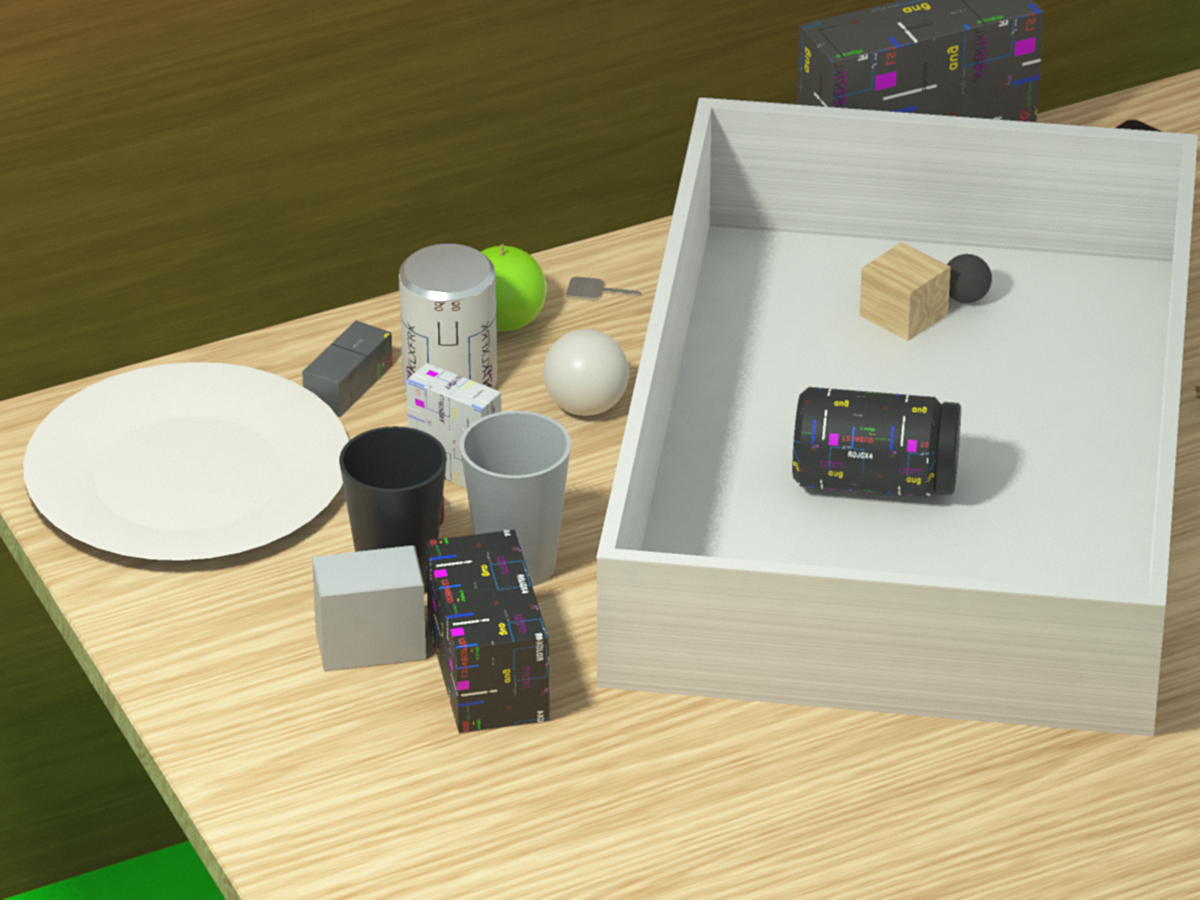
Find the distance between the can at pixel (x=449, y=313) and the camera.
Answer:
Roughly 11.9 feet from the viewpoint.
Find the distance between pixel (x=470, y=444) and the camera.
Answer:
Roughly 11.4 feet from the viewpoint.
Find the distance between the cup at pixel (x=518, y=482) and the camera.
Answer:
Roughly 11.2 feet from the viewpoint.
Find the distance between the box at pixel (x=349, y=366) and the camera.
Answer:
Roughly 12.0 feet from the viewpoint.
